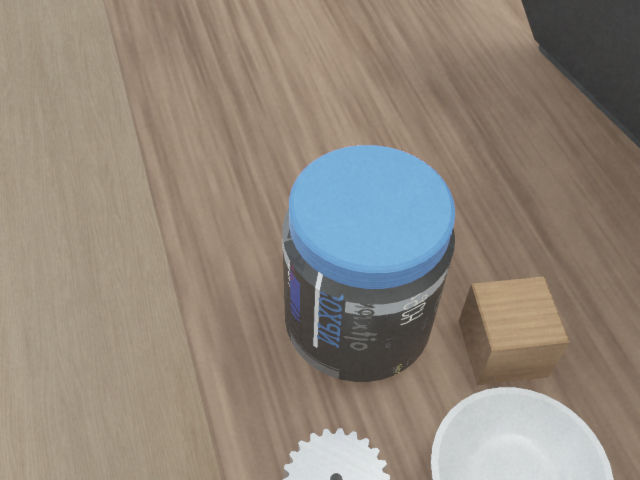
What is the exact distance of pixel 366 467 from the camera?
0.316 meters

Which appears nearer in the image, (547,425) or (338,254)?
(338,254)

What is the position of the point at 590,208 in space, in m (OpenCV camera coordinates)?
(0.158, -0.018, 0.426)

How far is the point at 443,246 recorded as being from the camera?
0.292 metres

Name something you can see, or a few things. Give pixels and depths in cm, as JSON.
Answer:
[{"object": "jar", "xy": [365, 260], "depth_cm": 28.3}]

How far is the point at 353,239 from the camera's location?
289mm

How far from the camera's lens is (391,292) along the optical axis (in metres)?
0.295

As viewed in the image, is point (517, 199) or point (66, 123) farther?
point (66, 123)

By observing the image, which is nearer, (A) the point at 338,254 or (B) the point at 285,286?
(A) the point at 338,254

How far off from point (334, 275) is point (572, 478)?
0.144 meters

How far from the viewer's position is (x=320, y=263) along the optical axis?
0.289 metres

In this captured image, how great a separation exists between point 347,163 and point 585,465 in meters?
0.168

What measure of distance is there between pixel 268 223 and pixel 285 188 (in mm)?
28

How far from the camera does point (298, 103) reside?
475 mm

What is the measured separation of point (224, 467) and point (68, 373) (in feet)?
2.525

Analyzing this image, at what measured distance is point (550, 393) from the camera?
35.5 centimetres

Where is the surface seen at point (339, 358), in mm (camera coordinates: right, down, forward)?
(9, 54, 334)

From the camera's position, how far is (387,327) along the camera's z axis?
0.311 m
